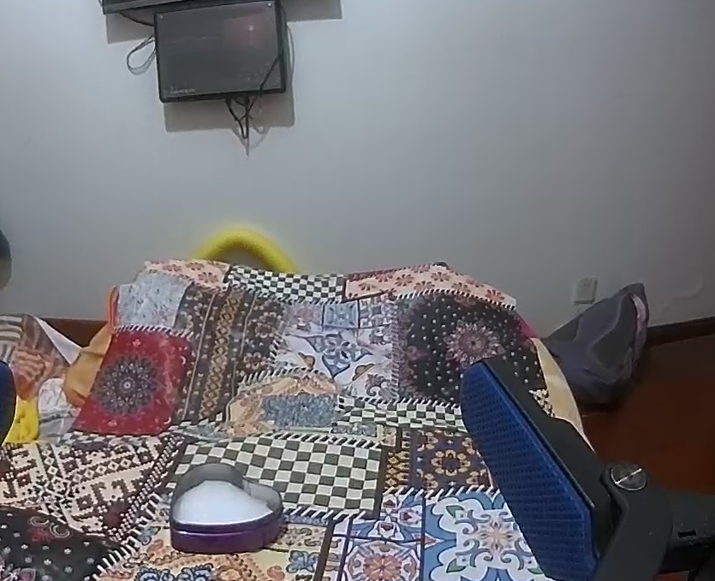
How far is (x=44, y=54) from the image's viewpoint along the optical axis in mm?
1418

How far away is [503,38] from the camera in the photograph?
4.881 feet

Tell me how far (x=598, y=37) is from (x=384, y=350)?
1.328 metres

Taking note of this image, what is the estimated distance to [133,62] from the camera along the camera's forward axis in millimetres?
1459

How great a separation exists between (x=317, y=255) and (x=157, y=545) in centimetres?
135.9

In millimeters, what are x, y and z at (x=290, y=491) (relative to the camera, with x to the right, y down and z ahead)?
(-57, 201, 497)

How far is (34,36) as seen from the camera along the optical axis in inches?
54.73

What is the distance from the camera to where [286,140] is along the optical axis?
1.577m

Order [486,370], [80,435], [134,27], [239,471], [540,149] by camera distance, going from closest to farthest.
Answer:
[486,370], [239,471], [80,435], [134,27], [540,149]

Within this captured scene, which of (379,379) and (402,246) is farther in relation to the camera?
(402,246)

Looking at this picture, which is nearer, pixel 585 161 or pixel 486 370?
pixel 486 370

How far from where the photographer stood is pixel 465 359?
868mm

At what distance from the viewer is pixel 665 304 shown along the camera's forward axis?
6.075ft

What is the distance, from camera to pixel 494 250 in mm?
1736

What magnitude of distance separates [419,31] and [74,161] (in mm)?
1219

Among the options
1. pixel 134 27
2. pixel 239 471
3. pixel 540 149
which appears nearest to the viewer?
pixel 239 471

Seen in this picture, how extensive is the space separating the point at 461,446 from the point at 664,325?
1731 millimetres

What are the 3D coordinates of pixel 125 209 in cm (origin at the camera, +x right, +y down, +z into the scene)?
(-77.0, -26.5, 162.8)

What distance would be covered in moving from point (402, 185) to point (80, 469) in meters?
1.345

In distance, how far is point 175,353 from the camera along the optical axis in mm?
829

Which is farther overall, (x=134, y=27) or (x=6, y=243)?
(x=6, y=243)

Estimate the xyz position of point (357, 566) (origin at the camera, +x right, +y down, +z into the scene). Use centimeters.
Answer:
(1.2, 23.2, 40.5)

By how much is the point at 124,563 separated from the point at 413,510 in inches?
10.42
